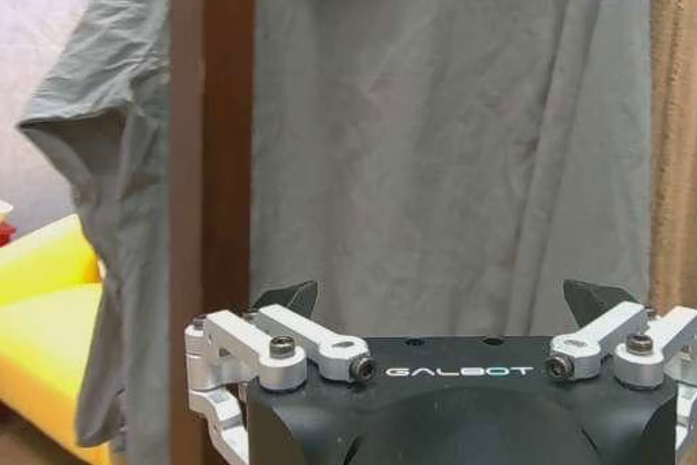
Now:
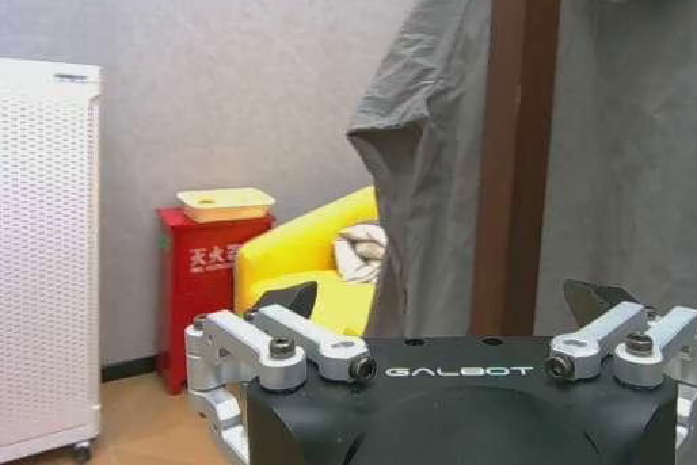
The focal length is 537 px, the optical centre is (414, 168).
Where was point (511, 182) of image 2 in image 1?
[207, 180]
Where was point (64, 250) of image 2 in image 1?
out of view
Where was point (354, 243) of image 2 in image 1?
hidden
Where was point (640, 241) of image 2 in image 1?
[360, 238]
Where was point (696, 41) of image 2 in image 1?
[405, 11]
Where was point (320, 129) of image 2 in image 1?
hidden
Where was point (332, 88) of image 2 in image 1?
hidden
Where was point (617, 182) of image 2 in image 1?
[340, 171]
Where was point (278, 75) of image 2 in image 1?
[6, 54]
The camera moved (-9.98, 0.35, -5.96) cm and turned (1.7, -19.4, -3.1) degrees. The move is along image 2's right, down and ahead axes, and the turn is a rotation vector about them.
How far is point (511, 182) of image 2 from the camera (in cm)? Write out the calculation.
In image 1: (207, 180)
Lens distortion: small
With the camera's turn undone = (207, 180) rotated by (-1.7, 19.4, 3.1) degrees = (397, 189)
Shift in x = 397 - 511 = -114 px
Pixels from centre = 397 - 414 = -17 px
Depth = (focal length * move right - pixels from centre * move ahead) / shift = (537 * (-9.98) - (-17) * (-5.96)) / (-114) = (-5359.26 - 101.32) / (-114) = -5460.58 / (-114) = 47.9 cm
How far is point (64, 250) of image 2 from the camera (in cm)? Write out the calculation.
In image 1: out of view, so can't triangulate
Estimated depth ≈ 128.3 cm
